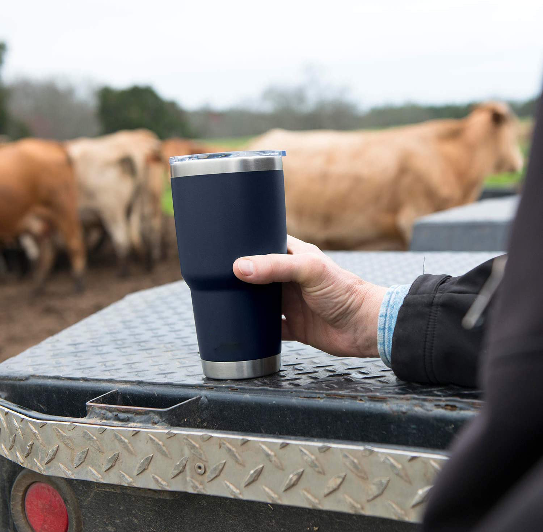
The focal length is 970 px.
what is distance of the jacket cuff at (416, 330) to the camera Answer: 87 centimetres
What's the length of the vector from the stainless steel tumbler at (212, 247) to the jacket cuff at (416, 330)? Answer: 20 centimetres
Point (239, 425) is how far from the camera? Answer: 86 centimetres
